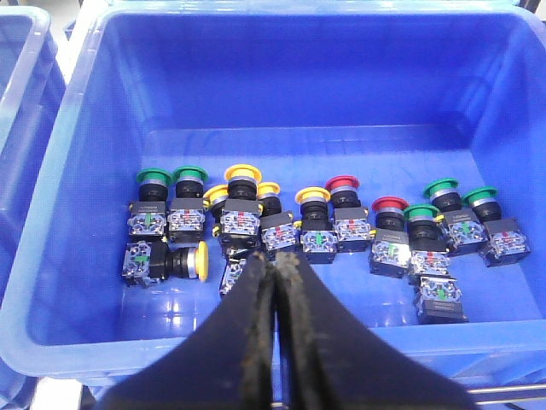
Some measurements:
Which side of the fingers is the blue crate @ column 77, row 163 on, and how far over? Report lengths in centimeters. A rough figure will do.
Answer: 14 centimeters left
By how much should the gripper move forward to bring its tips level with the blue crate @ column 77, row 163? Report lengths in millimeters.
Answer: 196 millimeters
